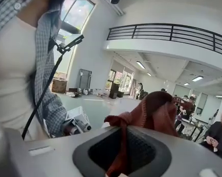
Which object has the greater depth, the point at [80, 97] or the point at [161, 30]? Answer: The point at [80, 97] is further away.
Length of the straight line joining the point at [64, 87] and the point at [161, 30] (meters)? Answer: It's about 4.23 meters.
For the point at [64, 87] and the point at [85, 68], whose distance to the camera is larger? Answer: It would be the point at [85, 68].
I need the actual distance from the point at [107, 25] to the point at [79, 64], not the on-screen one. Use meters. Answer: 2.42 meters
